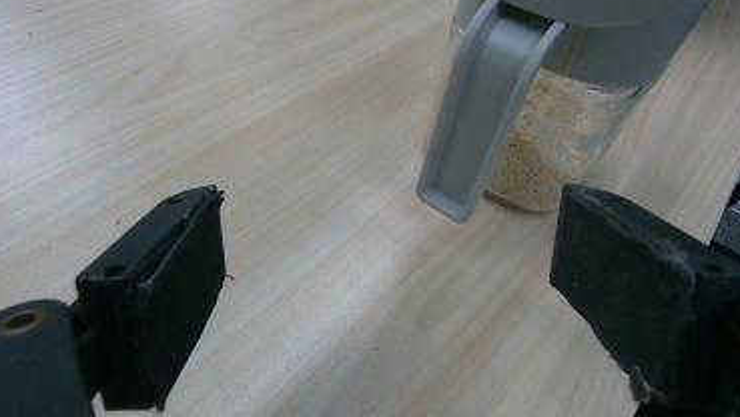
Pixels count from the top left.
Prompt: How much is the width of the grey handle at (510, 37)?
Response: 2.2cm

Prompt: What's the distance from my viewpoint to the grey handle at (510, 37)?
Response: 12.0cm or so.

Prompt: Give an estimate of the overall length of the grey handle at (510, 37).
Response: around 6.9cm

